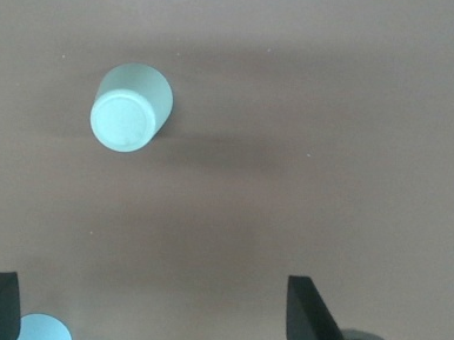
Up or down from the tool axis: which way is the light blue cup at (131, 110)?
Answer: up
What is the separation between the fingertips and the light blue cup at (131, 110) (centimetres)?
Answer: roughly 23.6 cm
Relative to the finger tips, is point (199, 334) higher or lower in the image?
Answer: lower
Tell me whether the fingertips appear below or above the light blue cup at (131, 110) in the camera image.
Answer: below
